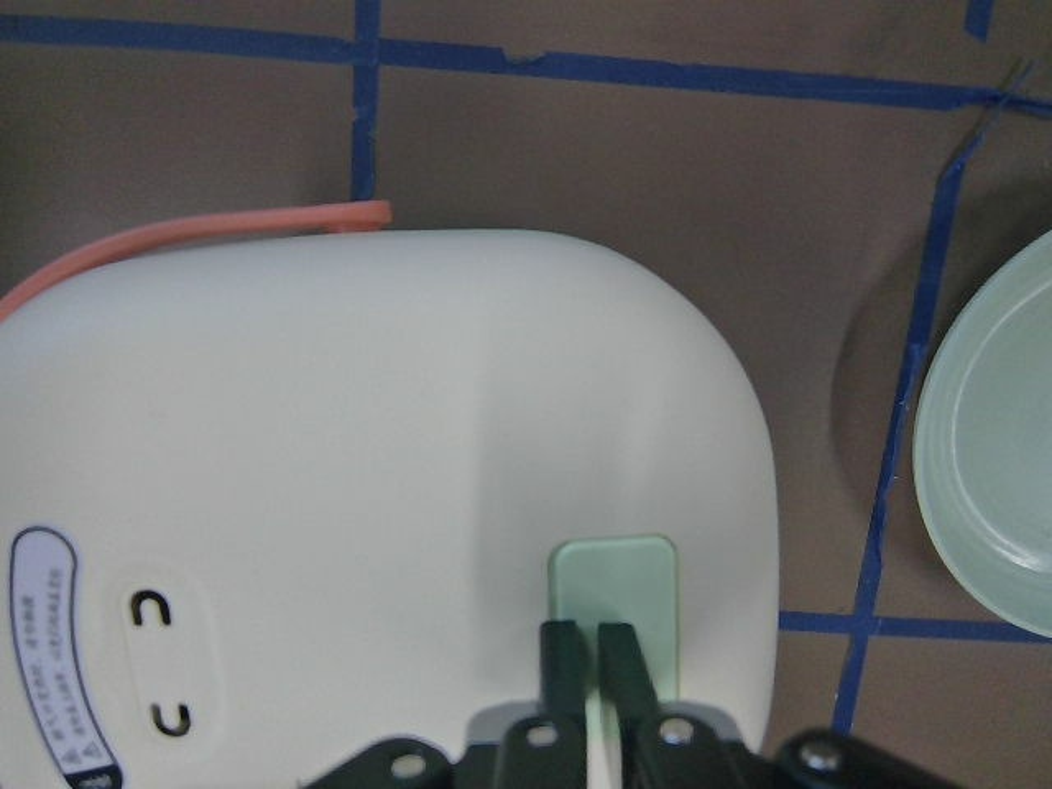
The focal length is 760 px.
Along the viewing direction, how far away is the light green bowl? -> 33.2 centimeters
